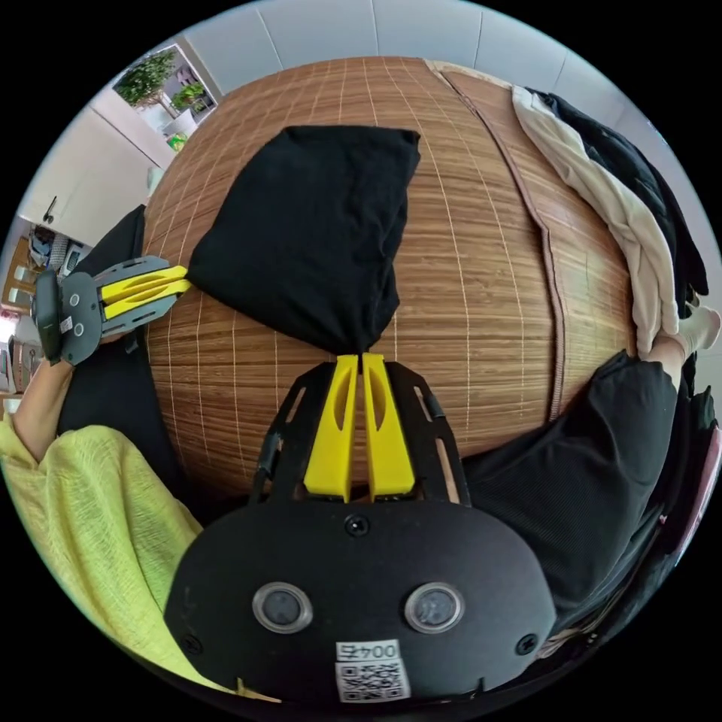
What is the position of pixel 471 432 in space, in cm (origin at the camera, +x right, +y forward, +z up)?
(10.9, 19.1, -6.5)

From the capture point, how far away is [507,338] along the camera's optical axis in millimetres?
186

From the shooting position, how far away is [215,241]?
19.3 cm

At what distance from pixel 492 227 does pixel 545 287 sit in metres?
0.095

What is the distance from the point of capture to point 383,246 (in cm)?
19.1

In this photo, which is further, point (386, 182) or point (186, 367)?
point (186, 367)

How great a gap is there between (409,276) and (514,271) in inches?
4.89

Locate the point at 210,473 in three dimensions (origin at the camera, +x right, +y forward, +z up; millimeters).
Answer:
(-214, 225, -147)

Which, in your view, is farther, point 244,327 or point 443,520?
point 244,327

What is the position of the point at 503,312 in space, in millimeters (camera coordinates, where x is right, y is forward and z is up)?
(144, 185, 57)

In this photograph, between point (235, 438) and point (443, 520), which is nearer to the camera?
point (443, 520)

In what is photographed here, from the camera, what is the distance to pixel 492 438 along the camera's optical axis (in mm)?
189

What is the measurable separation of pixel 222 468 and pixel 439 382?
286mm

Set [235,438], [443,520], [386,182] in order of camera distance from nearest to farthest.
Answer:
[443,520]
[386,182]
[235,438]

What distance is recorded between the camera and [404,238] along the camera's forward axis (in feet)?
0.648

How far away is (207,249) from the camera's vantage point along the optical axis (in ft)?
0.632

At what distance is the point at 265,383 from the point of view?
21.0 cm

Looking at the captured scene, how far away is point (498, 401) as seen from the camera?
188mm

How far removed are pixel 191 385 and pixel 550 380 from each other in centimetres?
44.2

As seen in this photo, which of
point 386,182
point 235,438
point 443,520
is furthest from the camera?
point 235,438

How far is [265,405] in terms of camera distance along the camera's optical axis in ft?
0.690

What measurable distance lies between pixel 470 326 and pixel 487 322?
20mm

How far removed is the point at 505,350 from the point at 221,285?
1.041 feet
